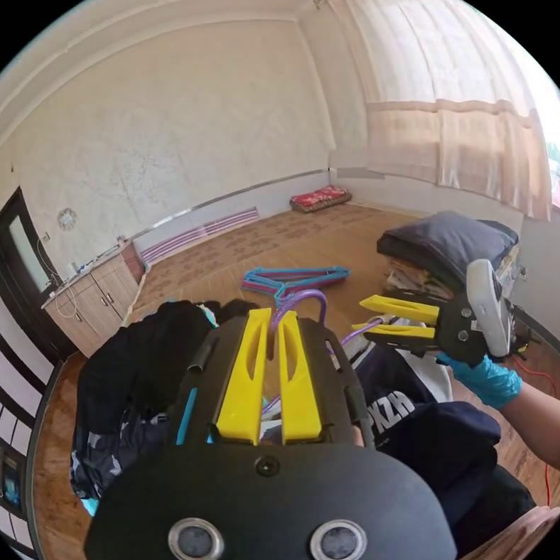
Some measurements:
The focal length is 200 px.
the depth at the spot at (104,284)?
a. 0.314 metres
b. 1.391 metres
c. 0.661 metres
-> b
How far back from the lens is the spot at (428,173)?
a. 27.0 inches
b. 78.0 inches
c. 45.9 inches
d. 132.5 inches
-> c
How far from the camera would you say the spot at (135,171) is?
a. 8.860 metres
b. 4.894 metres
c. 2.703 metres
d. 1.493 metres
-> d
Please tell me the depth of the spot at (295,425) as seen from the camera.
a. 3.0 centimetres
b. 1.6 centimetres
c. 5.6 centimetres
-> c
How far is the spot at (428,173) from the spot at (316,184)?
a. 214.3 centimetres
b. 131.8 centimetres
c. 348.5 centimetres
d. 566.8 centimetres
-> b
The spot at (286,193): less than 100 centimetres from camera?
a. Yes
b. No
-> b
